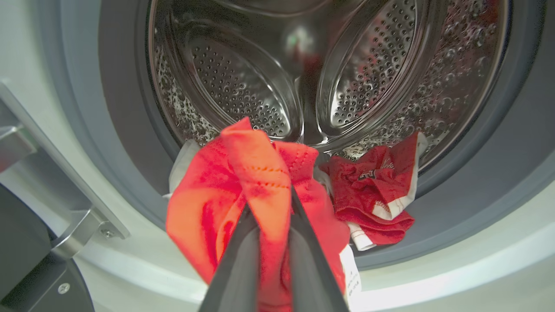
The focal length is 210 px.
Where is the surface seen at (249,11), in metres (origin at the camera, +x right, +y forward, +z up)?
(-0.045, 0.350, 0.261)

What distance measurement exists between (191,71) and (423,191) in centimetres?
44.8

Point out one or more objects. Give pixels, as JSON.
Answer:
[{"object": "red garment", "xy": [260, 173]}]

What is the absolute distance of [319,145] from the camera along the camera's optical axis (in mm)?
528

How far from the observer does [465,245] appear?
18.4 centimetres

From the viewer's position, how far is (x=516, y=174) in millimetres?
142

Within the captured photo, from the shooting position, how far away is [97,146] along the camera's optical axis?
13.6cm

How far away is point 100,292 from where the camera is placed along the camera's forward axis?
0.747 feet

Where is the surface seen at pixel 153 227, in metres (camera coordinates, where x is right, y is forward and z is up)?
(-0.106, 0.184, -0.051)

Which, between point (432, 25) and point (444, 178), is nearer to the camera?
point (444, 178)

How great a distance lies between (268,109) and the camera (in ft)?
1.577

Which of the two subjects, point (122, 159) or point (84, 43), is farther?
point (122, 159)

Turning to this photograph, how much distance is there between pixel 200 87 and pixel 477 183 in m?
0.471

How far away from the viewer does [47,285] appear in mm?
141

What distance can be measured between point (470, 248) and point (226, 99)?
1.507 ft

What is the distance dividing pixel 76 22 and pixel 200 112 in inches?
14.52

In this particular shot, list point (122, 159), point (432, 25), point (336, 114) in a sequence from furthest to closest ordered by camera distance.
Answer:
point (336, 114) > point (432, 25) > point (122, 159)

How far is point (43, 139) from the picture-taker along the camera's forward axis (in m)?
0.129
